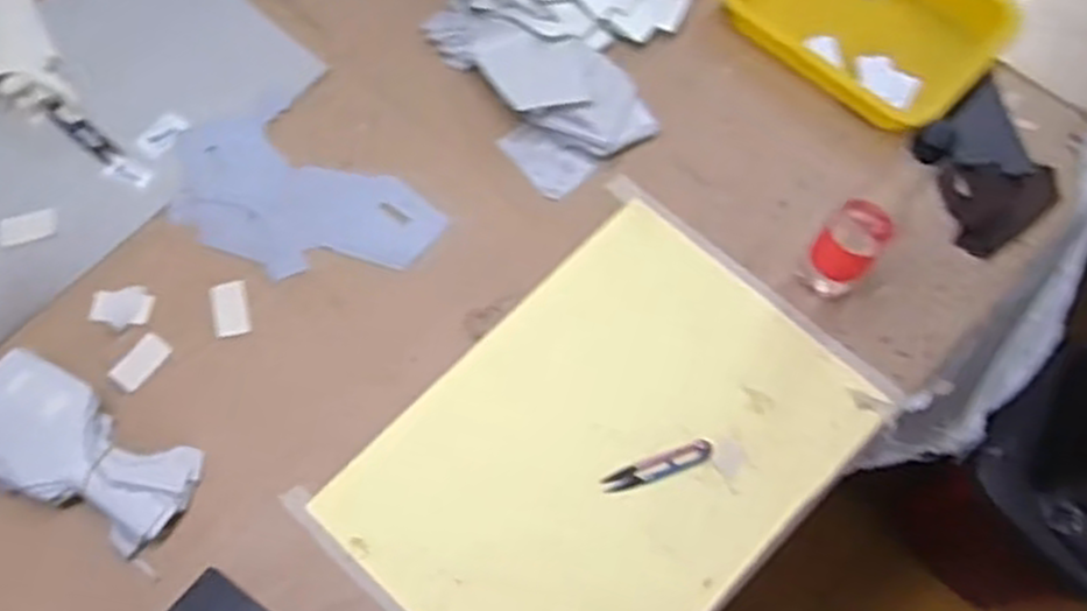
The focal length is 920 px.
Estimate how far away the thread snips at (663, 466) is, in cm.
83.0
